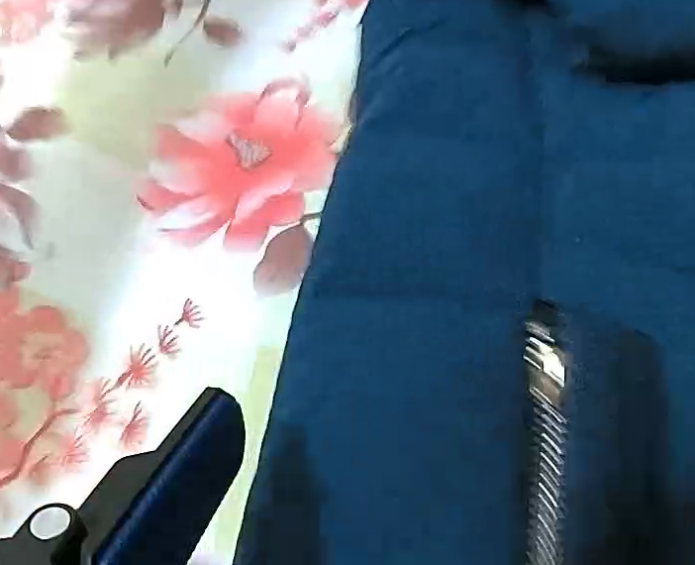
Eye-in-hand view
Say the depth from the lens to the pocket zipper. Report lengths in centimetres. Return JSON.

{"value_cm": 11.5}

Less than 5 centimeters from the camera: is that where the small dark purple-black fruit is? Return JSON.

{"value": null}

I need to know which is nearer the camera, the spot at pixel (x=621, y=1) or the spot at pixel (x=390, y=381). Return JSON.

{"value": "spot at pixel (x=390, y=381)"}

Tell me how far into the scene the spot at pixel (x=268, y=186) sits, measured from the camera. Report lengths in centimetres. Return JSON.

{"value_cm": 19.2}

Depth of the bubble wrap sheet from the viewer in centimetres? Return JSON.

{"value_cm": null}

